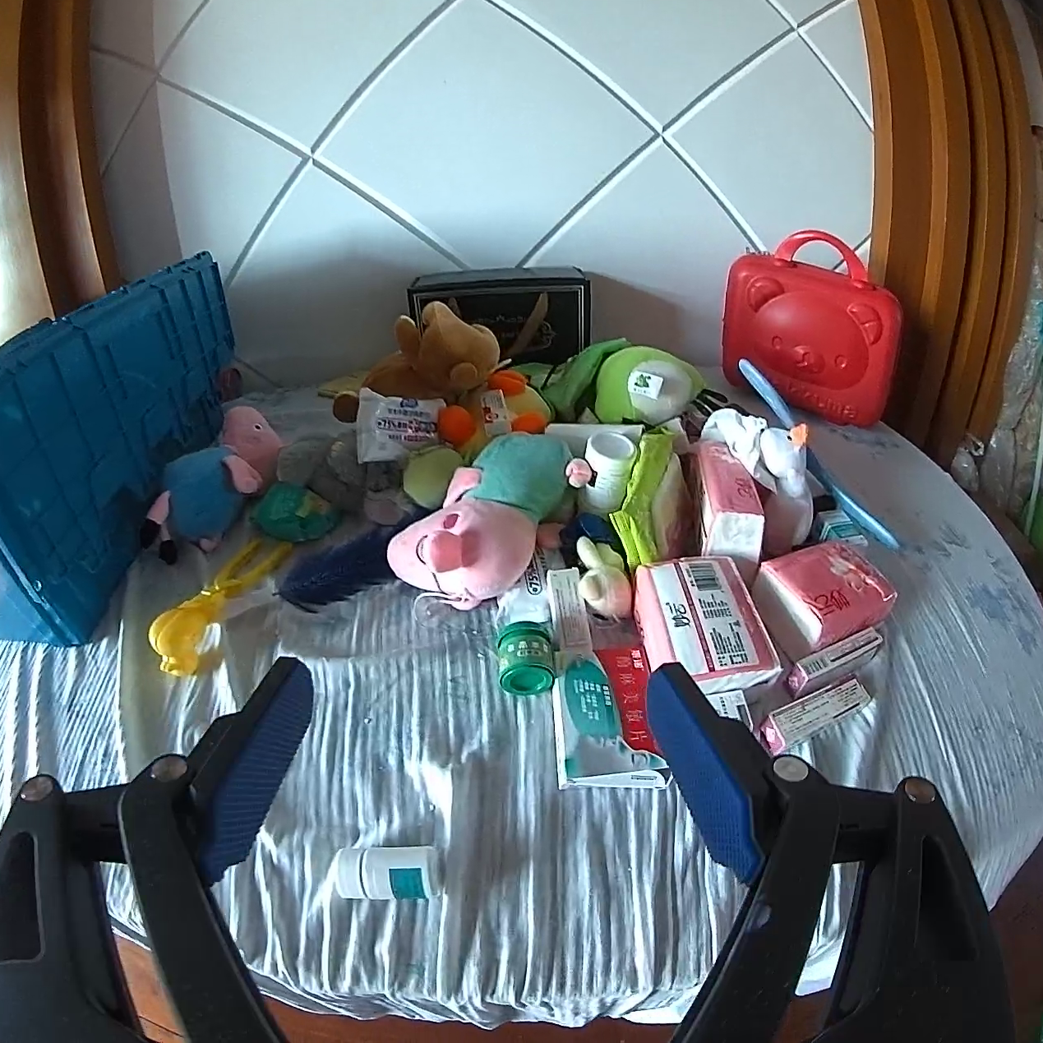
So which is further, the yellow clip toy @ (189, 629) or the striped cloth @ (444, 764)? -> yellow clip toy
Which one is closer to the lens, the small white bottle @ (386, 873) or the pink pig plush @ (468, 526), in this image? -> small white bottle
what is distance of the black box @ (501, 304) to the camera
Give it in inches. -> 27.9
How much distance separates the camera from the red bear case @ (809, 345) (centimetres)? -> 59.3
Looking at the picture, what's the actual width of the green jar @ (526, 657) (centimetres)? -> 4.1
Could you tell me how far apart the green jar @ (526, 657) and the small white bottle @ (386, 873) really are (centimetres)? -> 17.5
